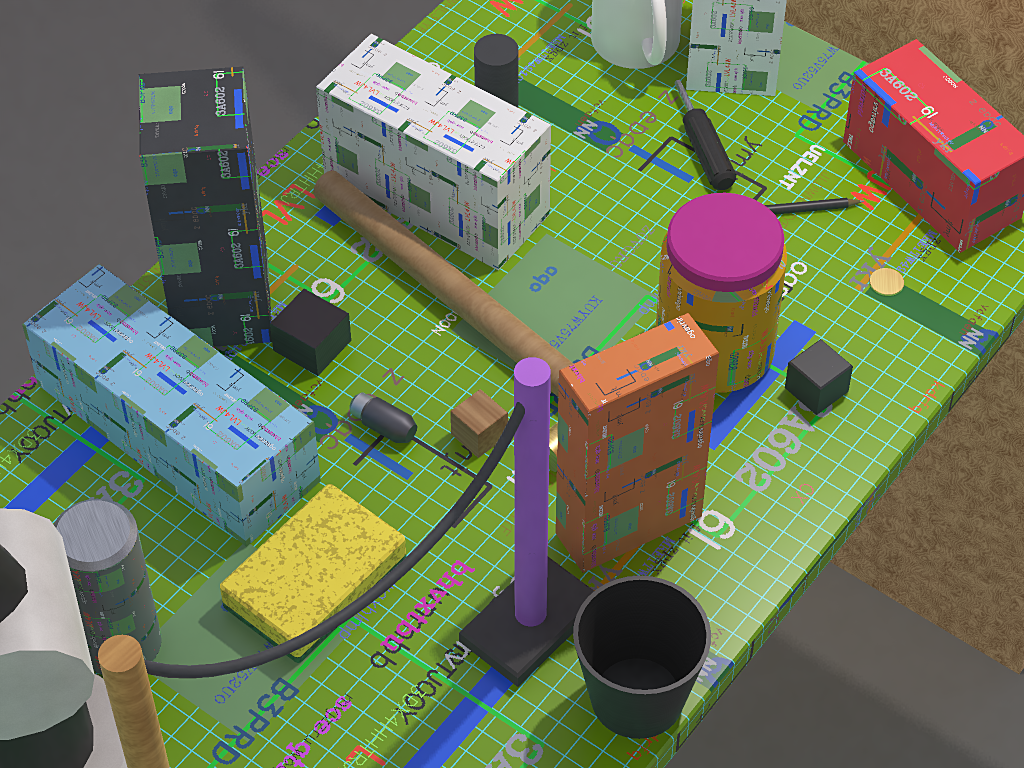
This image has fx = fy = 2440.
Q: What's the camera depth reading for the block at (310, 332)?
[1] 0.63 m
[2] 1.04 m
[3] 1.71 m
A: [3] 1.71 m
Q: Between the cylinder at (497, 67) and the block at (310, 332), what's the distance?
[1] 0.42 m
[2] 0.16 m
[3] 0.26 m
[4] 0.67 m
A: [3] 0.26 m
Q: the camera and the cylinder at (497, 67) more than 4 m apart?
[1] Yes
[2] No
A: [2] No
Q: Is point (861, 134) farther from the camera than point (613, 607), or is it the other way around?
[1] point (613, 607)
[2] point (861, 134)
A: [2] point (861, 134)
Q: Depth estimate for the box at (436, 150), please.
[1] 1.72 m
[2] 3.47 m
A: [1] 1.72 m
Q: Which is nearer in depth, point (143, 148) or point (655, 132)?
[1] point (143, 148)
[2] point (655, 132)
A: [1] point (143, 148)
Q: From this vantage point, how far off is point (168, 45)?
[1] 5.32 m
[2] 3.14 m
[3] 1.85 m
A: [2] 3.14 m
